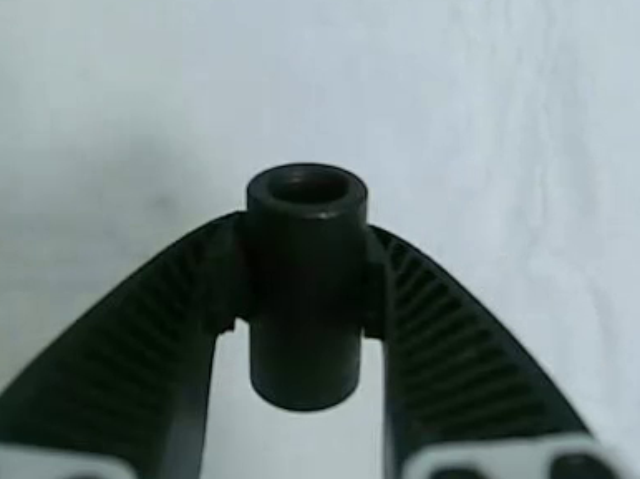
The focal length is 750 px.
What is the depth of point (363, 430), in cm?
17.0
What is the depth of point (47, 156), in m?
0.186
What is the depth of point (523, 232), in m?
0.183
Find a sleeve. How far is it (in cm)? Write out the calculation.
Pixel: (307, 309)
Edges: (308, 164), (318, 409)
Size in the image = sqrt((318 - 308)**2 + (409 - 164)**2) = 245 px
Actual size ~ 4.3 cm
Distance from the camera = focal length * actual size / size in the image = 750 * 4.3 / 245 = 13.2 cm
